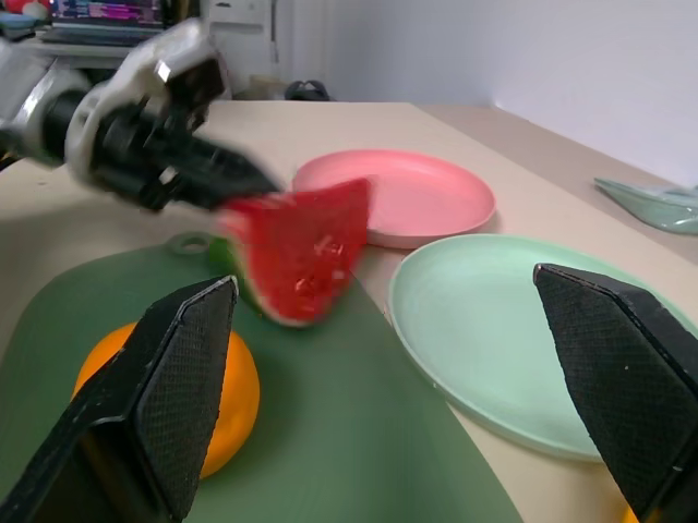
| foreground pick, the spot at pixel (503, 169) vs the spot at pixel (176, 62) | The spot at pixel (176, 62). |
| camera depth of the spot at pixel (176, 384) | 6.7 centimetres. |
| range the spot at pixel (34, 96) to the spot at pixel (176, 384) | 25.7 centimetres. |
